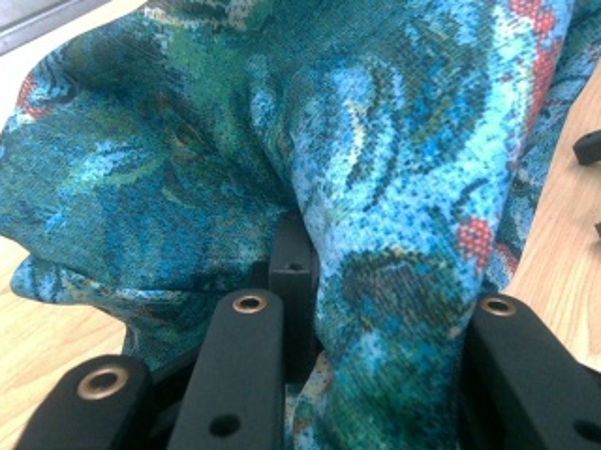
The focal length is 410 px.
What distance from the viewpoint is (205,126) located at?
96mm

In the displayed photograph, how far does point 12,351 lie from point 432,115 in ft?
0.842

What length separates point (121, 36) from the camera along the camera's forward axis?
0.299 feet

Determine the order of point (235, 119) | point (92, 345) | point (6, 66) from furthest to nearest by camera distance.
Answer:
point (6, 66), point (92, 345), point (235, 119)

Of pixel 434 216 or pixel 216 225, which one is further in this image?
pixel 216 225

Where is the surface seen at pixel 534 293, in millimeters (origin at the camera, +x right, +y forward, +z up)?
(141, 241, -41)

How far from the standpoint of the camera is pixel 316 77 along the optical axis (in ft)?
0.261

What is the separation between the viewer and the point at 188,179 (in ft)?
0.332

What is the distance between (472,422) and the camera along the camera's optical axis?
0.065m

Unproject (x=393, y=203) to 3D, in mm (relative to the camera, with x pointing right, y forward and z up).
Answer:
(15, 66, 4)

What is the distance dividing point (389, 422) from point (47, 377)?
0.715 feet

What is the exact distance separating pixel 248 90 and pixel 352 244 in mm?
47

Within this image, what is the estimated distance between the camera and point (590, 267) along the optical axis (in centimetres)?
25.0

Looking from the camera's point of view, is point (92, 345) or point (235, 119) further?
point (92, 345)

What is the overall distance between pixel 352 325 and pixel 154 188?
0.061 metres

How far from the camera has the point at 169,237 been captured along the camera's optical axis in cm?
10.0

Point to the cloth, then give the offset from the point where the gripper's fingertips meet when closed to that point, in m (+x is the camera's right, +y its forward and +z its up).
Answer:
(290,141), offset (-0.015, -0.030, 0.023)

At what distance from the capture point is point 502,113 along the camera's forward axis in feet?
0.210
